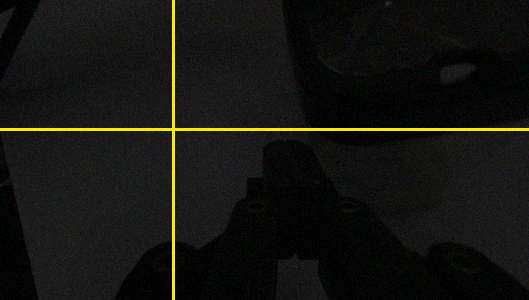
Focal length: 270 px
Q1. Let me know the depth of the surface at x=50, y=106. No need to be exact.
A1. 22 cm.

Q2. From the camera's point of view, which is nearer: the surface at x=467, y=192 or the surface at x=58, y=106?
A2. The surface at x=467, y=192.

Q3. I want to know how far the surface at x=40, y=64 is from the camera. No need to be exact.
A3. 26 cm.

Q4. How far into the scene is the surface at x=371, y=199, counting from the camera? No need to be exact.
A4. 14 cm.

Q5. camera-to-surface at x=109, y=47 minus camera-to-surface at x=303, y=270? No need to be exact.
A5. 13 cm.

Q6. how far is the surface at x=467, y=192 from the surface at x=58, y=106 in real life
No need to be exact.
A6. 29 cm.

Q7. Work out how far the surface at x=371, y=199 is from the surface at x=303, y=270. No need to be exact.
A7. 5 cm.

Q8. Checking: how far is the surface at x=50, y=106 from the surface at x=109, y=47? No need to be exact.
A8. 8 cm.

